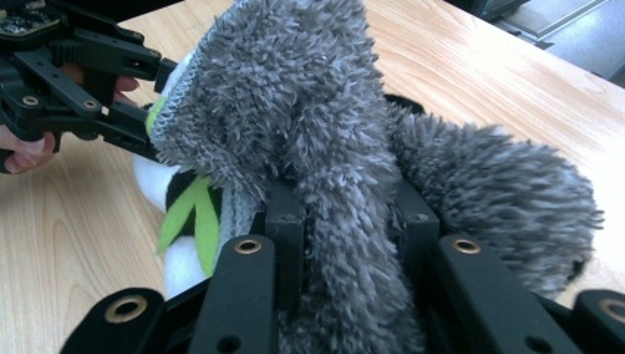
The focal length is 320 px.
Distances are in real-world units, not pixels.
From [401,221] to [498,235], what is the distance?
0.027 metres

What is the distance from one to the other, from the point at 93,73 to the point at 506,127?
320mm

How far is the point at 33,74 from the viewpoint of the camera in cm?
15.6

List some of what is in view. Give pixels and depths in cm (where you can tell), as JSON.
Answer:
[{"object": "cloth", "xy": [325, 133], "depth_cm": 8.3}, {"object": "panda", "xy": [176, 221]}]

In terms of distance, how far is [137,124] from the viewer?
164 millimetres

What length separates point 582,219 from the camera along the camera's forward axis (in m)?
0.078

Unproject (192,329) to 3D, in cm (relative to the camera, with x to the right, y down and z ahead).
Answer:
(-2.3, 3.0, 6.2)

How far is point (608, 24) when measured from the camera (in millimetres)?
1469

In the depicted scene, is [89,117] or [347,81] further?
[89,117]

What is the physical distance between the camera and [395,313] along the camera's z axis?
0.069 metres

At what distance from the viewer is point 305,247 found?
7.7 centimetres

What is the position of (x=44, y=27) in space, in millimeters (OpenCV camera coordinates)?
(-144, -81, 172)

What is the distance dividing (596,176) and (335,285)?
0.277 m

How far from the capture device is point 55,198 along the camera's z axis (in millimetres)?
253

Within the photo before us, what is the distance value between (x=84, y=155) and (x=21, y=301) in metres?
0.123

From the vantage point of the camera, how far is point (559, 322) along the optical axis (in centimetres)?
6.0

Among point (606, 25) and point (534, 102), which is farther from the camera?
point (606, 25)

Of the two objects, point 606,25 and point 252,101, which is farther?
point 606,25
